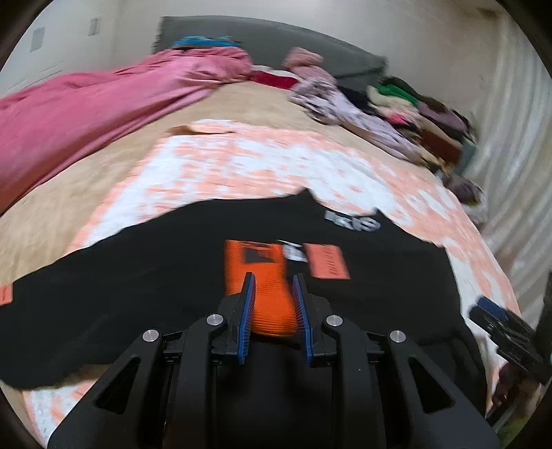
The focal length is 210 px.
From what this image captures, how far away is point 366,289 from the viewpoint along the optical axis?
208 millimetres

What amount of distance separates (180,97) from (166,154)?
1.259 ft

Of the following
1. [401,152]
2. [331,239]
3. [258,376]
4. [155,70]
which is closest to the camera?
[258,376]

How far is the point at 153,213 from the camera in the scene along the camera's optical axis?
0.735 feet

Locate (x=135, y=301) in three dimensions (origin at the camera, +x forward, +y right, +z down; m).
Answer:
(0.131, -0.107, 0.056)

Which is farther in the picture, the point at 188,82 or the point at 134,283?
the point at 188,82

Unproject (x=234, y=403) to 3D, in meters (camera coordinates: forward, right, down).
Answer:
(0.107, -0.027, 0.121)

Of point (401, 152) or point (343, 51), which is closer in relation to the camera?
point (401, 152)

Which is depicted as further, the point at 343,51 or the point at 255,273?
the point at 343,51

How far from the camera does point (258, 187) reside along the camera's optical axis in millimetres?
311

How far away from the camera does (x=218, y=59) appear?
87.6 centimetres

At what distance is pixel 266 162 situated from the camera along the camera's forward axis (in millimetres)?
379

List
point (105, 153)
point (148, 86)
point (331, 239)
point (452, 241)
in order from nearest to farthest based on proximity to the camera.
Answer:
point (331, 239), point (105, 153), point (452, 241), point (148, 86)

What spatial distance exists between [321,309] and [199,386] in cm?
5.9

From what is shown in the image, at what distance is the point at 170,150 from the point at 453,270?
1.920 feet

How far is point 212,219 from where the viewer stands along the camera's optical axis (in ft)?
0.704

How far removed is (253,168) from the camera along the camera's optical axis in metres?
0.353

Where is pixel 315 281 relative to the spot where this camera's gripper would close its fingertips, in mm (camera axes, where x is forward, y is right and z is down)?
(69, 41, 18)

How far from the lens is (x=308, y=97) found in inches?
33.37

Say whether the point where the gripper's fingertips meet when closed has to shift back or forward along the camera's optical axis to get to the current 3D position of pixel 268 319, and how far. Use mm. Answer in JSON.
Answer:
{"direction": "forward", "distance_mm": 23}

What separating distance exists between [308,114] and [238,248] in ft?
2.462

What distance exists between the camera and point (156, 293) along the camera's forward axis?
14.4 centimetres

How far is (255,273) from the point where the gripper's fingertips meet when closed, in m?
0.052

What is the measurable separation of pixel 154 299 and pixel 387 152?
0.851m

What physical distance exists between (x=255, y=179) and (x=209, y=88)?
0.739m

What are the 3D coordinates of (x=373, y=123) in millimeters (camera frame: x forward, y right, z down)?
(839, 471, -491)

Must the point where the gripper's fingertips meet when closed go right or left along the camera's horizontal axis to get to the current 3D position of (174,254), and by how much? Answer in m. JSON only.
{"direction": "left", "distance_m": 0.090}
